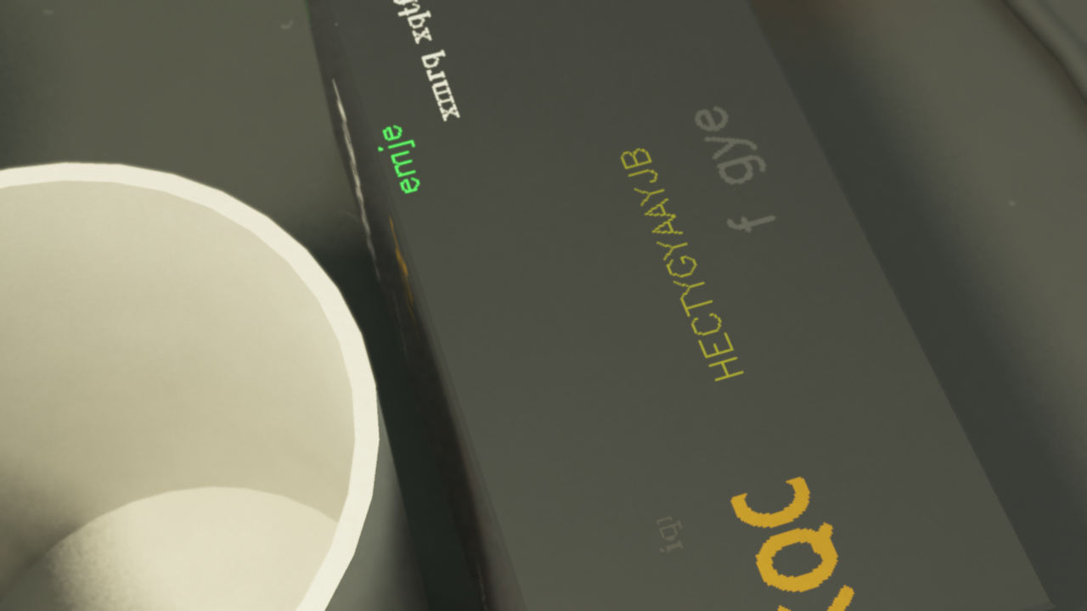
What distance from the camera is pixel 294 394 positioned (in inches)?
10.46

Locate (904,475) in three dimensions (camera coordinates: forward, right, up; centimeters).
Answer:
(21.2, 4.7, -2.2)

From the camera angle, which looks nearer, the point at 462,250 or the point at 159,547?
the point at 462,250

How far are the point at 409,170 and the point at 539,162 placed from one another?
1.9cm

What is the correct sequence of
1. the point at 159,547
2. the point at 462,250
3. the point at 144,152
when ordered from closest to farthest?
the point at 462,250, the point at 159,547, the point at 144,152

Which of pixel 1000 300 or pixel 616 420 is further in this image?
pixel 1000 300

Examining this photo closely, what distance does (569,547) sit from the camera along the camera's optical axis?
0.21 metres

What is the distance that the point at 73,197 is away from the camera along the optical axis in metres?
0.23

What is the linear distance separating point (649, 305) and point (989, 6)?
0.622 feet

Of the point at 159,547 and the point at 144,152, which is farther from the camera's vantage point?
the point at 144,152

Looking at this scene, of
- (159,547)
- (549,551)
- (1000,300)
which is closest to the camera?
(549,551)

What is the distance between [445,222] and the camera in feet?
0.77

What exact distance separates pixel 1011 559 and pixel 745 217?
0.201 ft

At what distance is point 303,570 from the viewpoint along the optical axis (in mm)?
305

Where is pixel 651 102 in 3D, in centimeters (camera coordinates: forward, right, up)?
(24.6, 1.6, 3.1)

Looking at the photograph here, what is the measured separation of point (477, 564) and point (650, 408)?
67mm

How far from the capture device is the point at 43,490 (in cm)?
29.4

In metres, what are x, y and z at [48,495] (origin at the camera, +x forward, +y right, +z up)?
(0.296, -0.091, -0.035)

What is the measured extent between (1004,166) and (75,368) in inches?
7.98

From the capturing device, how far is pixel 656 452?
0.706 ft

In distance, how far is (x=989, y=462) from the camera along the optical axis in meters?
0.32

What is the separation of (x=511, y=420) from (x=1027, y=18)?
0.21m

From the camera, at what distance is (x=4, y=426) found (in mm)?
273
